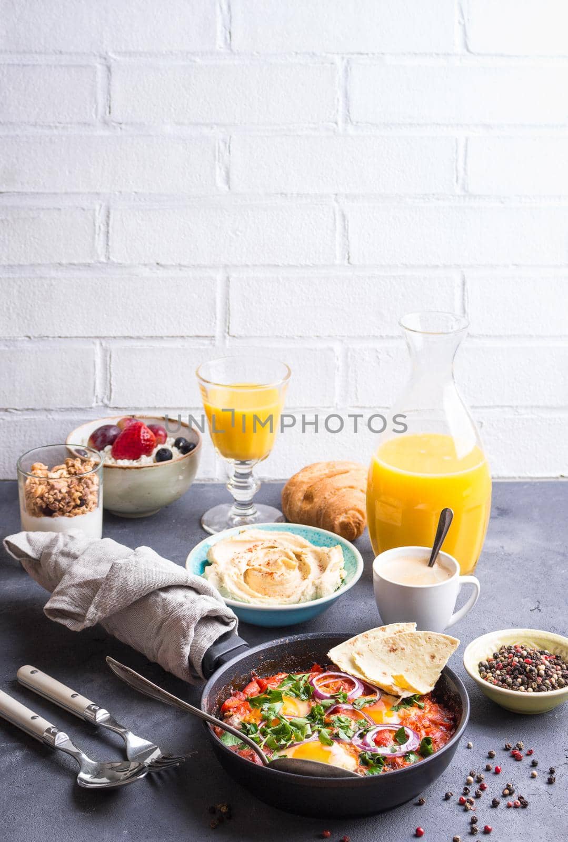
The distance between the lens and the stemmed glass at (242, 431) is 1.4 m.
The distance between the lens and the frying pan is 1.0 m.
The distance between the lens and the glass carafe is 1.3 m.
